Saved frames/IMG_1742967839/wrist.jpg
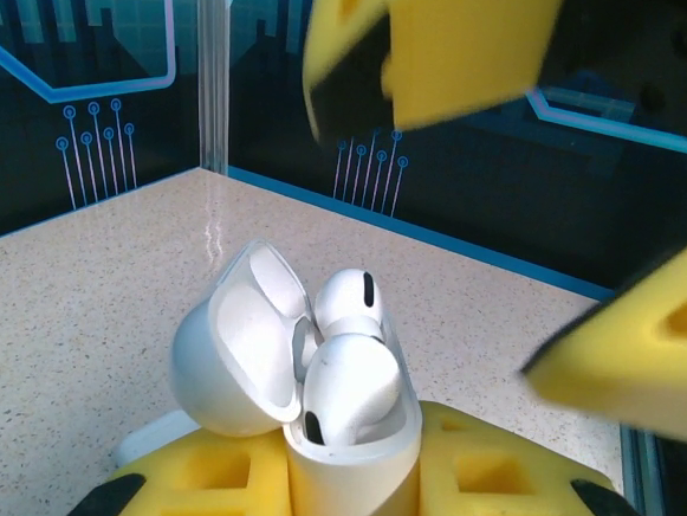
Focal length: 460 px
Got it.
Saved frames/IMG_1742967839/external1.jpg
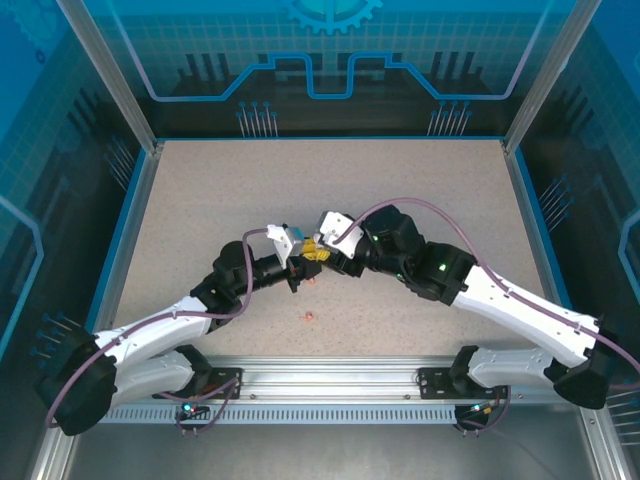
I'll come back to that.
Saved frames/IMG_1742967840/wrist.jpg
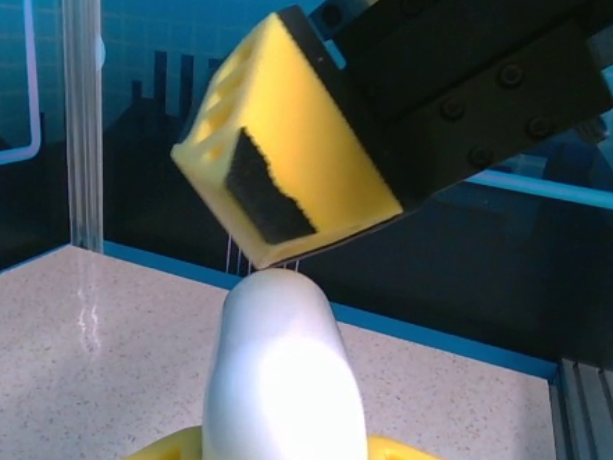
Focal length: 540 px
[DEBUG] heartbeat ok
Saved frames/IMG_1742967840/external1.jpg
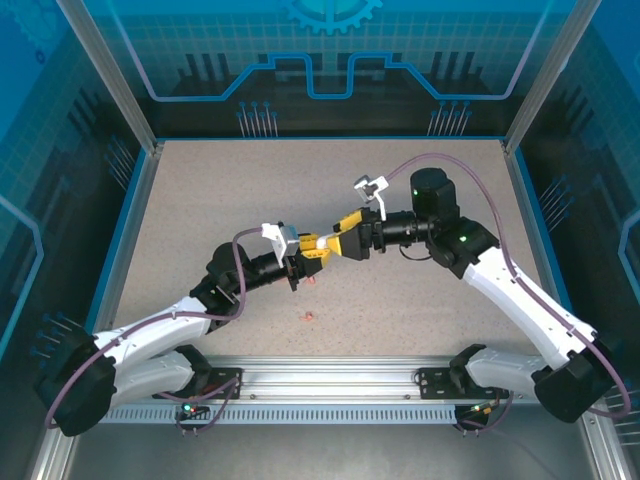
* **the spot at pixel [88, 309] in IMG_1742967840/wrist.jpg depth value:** 65.1 cm
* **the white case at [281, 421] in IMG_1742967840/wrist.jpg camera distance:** 7.0 cm
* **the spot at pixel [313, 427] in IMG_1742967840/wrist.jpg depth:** 7.0 cm
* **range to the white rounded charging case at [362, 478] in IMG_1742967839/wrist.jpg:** 6.2 cm
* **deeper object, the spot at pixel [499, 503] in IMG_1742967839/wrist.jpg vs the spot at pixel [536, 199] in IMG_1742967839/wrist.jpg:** The spot at pixel [536, 199] in IMG_1742967839/wrist.jpg
